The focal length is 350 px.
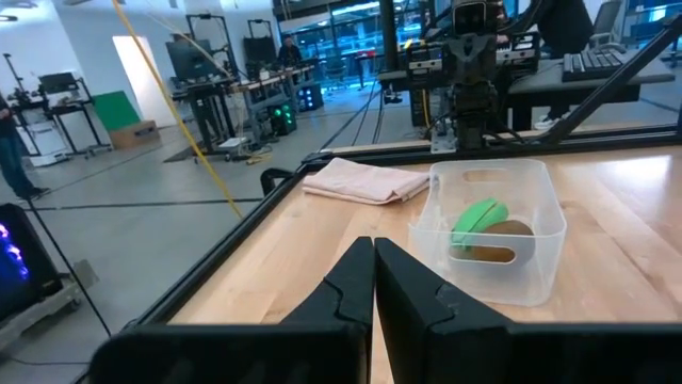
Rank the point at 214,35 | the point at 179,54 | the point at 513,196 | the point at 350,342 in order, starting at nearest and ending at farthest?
the point at 350,342
the point at 513,196
the point at 179,54
the point at 214,35

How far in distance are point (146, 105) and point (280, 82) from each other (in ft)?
7.629

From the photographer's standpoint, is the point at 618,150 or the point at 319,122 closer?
the point at 618,150

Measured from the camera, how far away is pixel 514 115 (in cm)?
103.0

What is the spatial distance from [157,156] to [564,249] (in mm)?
5642

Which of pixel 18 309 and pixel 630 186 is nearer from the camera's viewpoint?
pixel 630 186

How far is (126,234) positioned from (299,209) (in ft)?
9.198

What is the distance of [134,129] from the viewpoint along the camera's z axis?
533.8 centimetres

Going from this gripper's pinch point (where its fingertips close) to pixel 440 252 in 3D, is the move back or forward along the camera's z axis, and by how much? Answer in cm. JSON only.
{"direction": "forward", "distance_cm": 22.0}

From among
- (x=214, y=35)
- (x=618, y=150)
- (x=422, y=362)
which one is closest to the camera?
(x=422, y=362)

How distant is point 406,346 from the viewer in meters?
0.072

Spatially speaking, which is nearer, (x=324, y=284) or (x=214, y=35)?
(x=324, y=284)

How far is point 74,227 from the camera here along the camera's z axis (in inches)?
123.81

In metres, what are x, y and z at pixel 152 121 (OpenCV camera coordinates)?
(-3.065, -1.196, 5.501)

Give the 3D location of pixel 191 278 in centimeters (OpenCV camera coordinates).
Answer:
(-19.4, 10.6, 43.7)

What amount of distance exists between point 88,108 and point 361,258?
6.449 metres

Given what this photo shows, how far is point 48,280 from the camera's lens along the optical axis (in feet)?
6.169

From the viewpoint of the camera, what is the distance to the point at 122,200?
365.9cm

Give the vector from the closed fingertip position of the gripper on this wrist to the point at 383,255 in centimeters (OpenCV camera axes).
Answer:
(0.0, -0.3, -1.9)

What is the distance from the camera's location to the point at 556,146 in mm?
663

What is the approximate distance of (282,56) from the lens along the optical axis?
16.622 ft

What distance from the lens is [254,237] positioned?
1.807 feet

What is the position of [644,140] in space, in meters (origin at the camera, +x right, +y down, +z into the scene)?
(0.547, -0.101, 0.621)

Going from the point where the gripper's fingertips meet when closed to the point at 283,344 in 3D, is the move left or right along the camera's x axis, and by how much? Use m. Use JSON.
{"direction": "left", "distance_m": 0.016}

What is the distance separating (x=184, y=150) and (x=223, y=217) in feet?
9.248

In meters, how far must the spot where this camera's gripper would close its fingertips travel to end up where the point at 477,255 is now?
0.254

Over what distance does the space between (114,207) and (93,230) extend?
53.9 centimetres
